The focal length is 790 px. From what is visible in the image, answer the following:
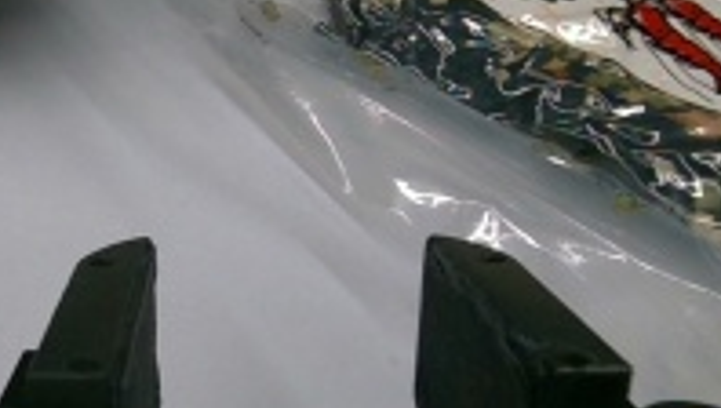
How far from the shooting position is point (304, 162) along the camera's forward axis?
8.34 inches

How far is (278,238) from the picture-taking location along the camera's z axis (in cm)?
19.6

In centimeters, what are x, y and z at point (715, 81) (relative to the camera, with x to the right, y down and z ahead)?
(8.6, -3.0, 21.6)

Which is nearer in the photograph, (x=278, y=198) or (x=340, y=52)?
(x=278, y=198)

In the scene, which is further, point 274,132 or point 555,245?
point 274,132

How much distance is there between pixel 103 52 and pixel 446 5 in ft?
0.335

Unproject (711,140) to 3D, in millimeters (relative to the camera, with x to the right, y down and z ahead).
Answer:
(81, -15, 204)

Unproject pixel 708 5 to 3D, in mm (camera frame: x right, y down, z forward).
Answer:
(91, -53, 235)

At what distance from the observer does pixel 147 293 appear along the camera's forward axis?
0.292 feet

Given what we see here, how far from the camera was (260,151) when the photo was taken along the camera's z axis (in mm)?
214

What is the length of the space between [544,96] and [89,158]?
0.395 feet

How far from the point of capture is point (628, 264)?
0.194 m

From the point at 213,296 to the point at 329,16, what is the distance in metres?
0.093

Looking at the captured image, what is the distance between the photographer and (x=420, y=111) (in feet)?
0.724

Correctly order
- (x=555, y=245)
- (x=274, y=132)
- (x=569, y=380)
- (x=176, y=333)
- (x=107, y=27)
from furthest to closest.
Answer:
(x=107, y=27) → (x=274, y=132) → (x=555, y=245) → (x=176, y=333) → (x=569, y=380)

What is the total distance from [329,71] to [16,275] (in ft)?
0.340

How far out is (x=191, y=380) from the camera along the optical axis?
16.9cm

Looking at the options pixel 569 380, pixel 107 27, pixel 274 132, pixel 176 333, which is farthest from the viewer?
pixel 107 27

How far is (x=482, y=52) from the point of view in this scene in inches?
8.73

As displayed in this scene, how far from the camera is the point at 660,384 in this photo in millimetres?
175

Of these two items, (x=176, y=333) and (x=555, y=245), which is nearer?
(x=176, y=333)

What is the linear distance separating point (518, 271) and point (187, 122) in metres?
0.145

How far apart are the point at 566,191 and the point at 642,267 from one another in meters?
0.025
